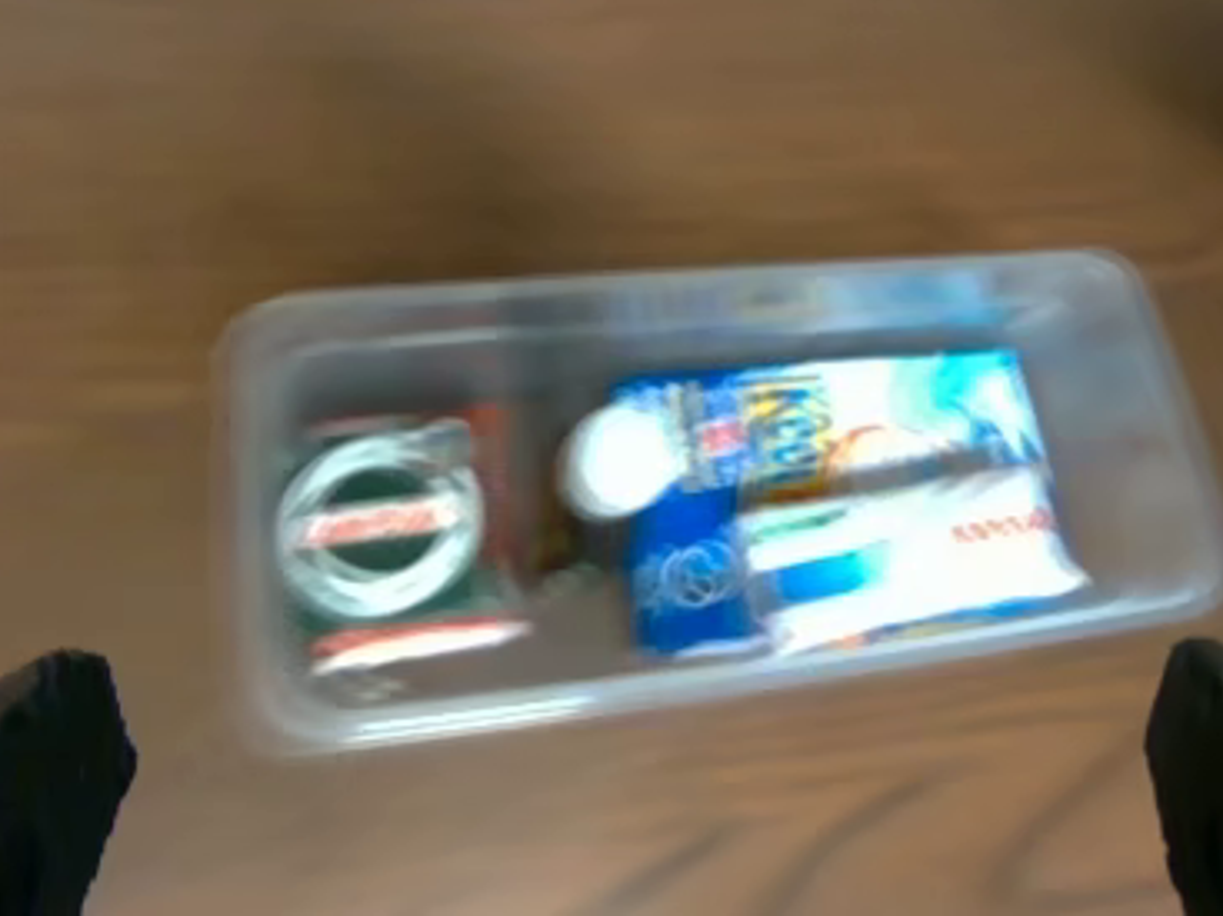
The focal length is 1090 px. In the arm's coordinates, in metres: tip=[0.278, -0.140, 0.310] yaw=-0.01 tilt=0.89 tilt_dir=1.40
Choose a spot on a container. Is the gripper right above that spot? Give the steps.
Container: pixel (524, 344)
Where the gripper would land: (423, 769)
Gap right in the image ~ 0.024 m
Gap up in the image ~ 0.145 m
Image right, in the arm's axes = (cos(yaw), sin(yaw)) = (cos(-0.01), sin(-0.01)) = (1.000, -0.010)
Image up, in the arm's axes = (-sin(yaw), cos(yaw)) = (0.010, 1.000)
Move = gap right * image right + gap up * image up = 0.024 * (1.000, -0.010) + 0.145 * (0.010, 1.000) = (0.025, 0.145) m
Target = tip + move = (0.278, -0.140) + (0.025, 0.145) = (0.303, 0.005) m
Distance to move = sqrt(0.025**2 + 0.145**2) = 0.147 m
Lined up (within 0.02 m)? 0.147 >= 0.02, so no
